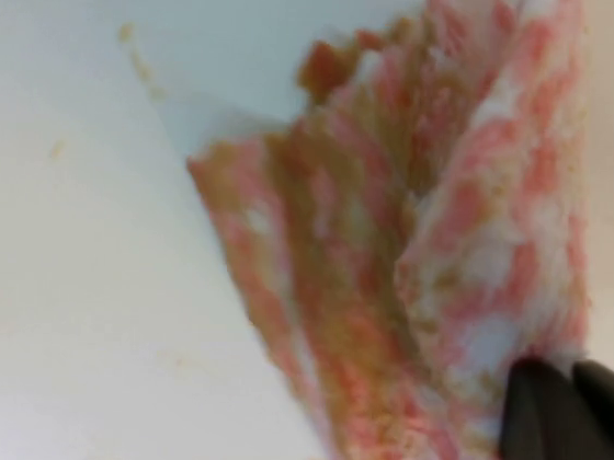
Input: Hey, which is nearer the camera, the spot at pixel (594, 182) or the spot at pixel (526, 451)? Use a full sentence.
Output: In the depth comparison of the spot at pixel (594, 182) and the spot at pixel (526, 451), the closer one is the spot at pixel (526, 451).
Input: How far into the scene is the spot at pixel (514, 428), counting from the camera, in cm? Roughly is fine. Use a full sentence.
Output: The spot at pixel (514, 428) has a depth from the camera of 11 cm.
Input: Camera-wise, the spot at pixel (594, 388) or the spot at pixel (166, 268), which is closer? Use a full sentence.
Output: Between the spot at pixel (594, 388) and the spot at pixel (166, 268), the lens is nearest to the spot at pixel (594, 388).
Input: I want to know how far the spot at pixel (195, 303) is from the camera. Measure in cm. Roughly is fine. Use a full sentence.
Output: From where the picture was taken, the spot at pixel (195, 303) is about 19 cm away.
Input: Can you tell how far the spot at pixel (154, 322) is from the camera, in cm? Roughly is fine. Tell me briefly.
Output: The spot at pixel (154, 322) sits 19 cm from the camera.
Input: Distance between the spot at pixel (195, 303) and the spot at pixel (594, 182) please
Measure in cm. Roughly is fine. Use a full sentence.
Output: Measured in 3D, the distance from the spot at pixel (195, 303) to the spot at pixel (594, 182) is 12 cm.
